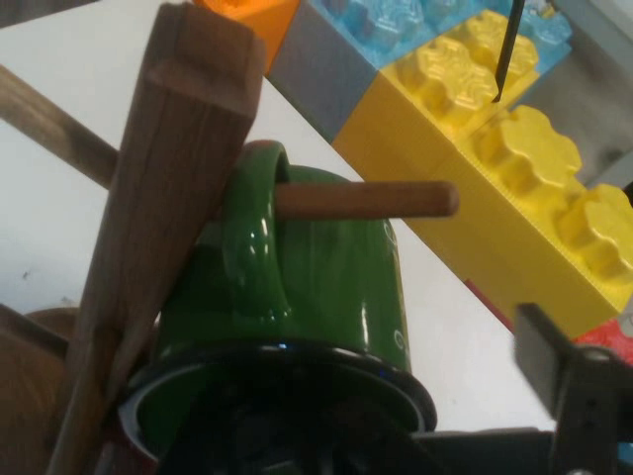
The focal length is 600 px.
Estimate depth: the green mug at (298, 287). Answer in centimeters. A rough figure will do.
roughly 16 centimeters
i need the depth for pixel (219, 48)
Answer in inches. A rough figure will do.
roughly 5 inches
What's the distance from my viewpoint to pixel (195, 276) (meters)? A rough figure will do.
roughly 0.17 meters
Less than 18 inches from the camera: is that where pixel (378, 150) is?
no
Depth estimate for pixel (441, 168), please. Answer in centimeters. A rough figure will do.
roughly 85 centimeters
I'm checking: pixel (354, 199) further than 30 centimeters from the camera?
no
